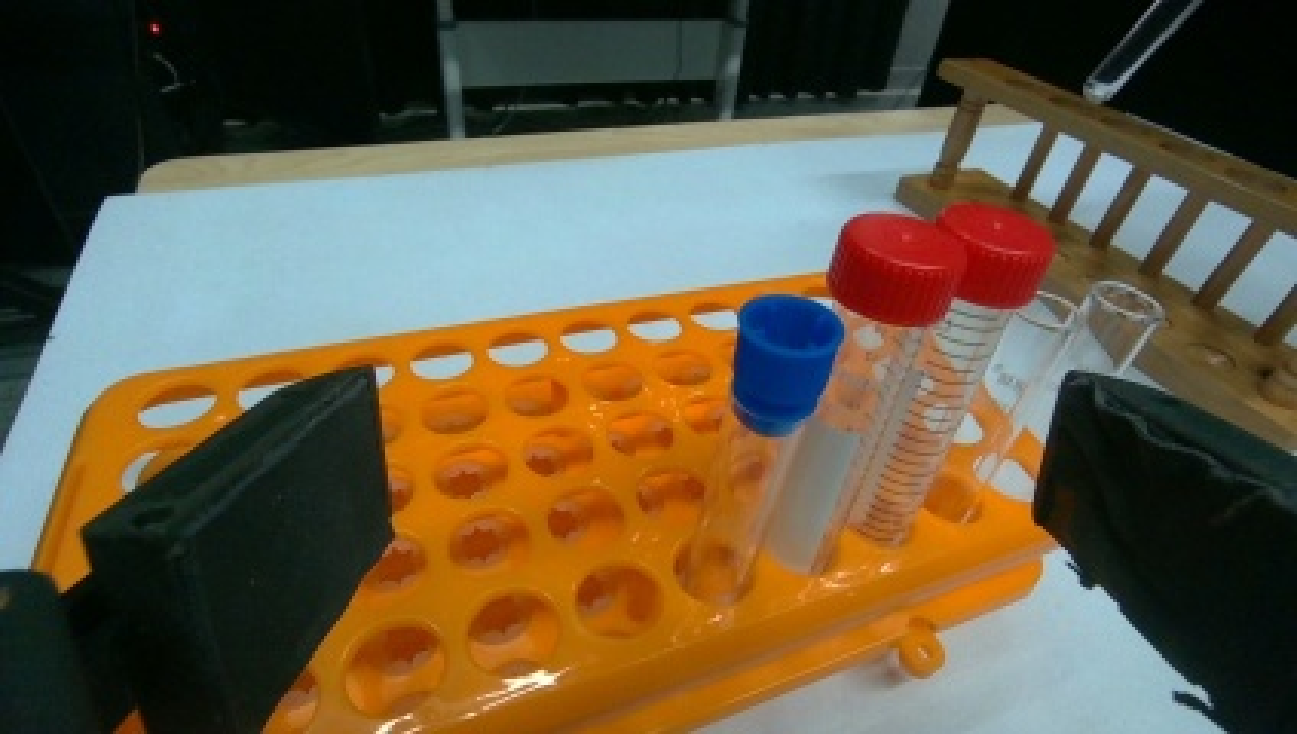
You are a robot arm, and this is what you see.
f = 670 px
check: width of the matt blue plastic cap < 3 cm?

yes

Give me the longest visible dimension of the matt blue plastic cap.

It comes to about 2.3 cm.

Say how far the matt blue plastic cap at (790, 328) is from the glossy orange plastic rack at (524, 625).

~8.4 cm

